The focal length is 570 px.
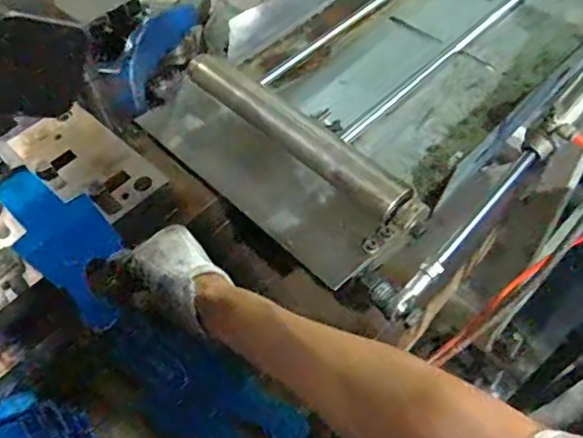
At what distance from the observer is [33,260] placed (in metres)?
0.471

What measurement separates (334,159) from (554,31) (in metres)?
0.347

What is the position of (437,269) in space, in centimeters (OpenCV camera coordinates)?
(12.4, 4.2, 48.4)

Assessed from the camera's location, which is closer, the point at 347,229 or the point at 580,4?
the point at 347,229

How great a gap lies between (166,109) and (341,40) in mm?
249

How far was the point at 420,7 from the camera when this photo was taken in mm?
743

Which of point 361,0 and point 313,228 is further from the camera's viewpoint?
point 361,0

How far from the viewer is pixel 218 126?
0.589 metres

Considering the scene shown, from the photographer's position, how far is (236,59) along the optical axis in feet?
2.237

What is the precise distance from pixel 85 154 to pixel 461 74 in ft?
1.376

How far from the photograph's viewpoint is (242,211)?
0.522 meters

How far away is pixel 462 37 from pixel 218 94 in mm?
305

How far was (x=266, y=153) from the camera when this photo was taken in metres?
0.570

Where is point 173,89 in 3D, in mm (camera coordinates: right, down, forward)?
(-130, -143, 621)

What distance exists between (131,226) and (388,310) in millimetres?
230

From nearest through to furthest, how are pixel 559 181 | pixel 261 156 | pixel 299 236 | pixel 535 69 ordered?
pixel 299 236
pixel 261 156
pixel 535 69
pixel 559 181

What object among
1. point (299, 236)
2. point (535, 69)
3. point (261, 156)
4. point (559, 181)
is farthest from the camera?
point (559, 181)

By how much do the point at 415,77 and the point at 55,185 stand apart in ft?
1.345

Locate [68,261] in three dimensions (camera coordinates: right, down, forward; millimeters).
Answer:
(-184, 34, 471)

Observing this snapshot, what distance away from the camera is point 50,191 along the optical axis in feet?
1.681

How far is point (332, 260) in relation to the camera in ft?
1.620

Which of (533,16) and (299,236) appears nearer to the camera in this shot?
(299,236)

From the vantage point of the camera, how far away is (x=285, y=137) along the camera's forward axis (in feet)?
1.916
